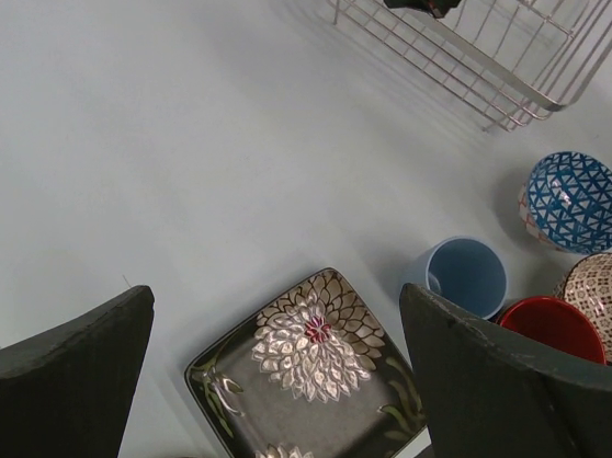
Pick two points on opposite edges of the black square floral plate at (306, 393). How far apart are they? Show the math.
Actual span ≈ 19.3 cm
Opposite edges: (231, 454), (390, 341)
Span in the image = sqrt((390 - 231)^2 + (454 - 341)^2) = 195 px
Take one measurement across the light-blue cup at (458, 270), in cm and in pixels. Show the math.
Actual span ≈ 8.1 cm
Opposite edges: (419, 256), (506, 288)
Span in the image = sqrt((506 - 419)^2 + (288 - 256)^2) = 93 px
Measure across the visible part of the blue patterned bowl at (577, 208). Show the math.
Actual span ≈ 11.1 cm
Opposite edges: (576, 152), (576, 252)
Span in the image = 252 - 152 = 100 px
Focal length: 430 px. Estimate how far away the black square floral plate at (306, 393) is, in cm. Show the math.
Depth = focal length * actual span / span in the image = 430 * 19.3 / 195 = 42.6 cm
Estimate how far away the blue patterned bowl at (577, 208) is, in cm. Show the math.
Depth = focal length * actual span / span in the image = 430 * 11.1 / 100 = 47.7 cm
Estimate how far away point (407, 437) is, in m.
0.42
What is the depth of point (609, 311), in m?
0.44
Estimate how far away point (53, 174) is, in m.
0.47
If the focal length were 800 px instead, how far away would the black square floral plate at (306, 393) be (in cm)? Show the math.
Depth = focal length * actual span / span in the image = 800 * 19.3 / 195 = 79.2 cm
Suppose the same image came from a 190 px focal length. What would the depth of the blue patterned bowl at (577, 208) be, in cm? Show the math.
Depth = focal length * actual span / span in the image = 190 * 11.1 / 100 = 21.1 cm
